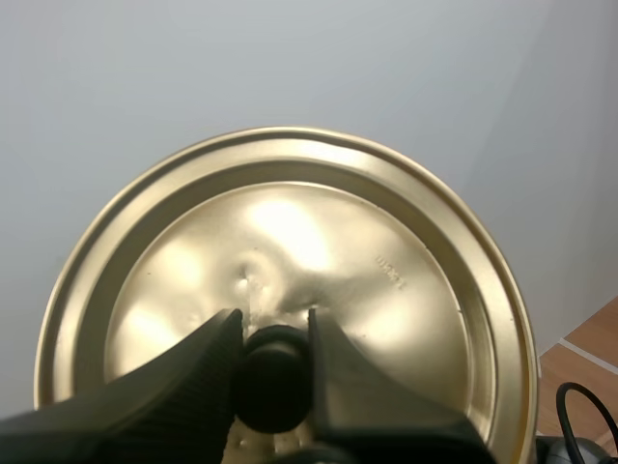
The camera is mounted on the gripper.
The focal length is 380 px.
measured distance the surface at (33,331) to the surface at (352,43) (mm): 426
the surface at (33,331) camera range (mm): 347
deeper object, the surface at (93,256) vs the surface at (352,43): surface at (352,43)
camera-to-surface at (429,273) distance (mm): 137
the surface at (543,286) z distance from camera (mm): 609
